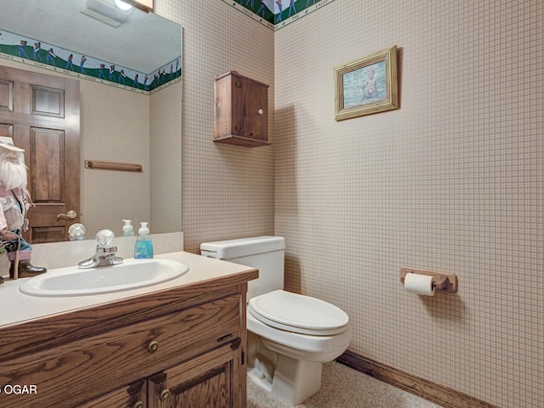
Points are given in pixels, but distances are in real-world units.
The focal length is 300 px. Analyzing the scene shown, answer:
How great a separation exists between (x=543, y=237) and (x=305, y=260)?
1225mm

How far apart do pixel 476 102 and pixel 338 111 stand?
2.27ft

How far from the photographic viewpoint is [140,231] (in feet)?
4.52

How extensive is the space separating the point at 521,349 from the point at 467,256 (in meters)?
0.41

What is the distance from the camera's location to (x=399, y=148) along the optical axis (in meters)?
1.58

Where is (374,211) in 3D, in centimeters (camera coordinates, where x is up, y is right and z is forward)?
(-4, 58, 168)

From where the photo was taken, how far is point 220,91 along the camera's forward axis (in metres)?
1.77

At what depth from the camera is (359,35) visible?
1.73m

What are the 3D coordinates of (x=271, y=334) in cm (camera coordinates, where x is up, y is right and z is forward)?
(-60, 0, 136)

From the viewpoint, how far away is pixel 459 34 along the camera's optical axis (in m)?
1.40

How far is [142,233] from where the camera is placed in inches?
54.4

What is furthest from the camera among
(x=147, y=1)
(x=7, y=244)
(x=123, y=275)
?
(x=147, y=1)

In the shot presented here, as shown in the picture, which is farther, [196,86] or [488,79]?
[196,86]

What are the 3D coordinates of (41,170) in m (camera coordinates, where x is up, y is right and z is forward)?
(0.13, -0.91, 1.18)

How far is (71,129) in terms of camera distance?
1.25m

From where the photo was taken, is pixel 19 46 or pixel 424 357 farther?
pixel 424 357

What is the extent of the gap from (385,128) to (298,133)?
2.03 ft

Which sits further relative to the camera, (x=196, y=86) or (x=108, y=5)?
(x=196, y=86)

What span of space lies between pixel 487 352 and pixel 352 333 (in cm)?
67

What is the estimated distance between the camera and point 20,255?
105 cm

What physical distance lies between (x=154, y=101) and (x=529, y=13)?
1.71m

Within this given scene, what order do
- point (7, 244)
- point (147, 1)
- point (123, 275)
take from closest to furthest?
point (7, 244) → point (123, 275) → point (147, 1)

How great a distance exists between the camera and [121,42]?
1.43 meters
